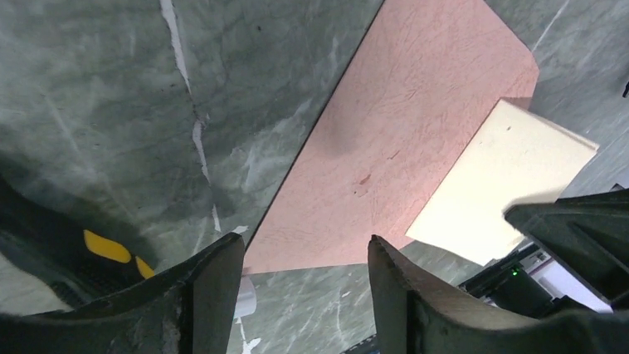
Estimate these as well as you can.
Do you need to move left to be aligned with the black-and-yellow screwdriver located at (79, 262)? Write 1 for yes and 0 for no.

1

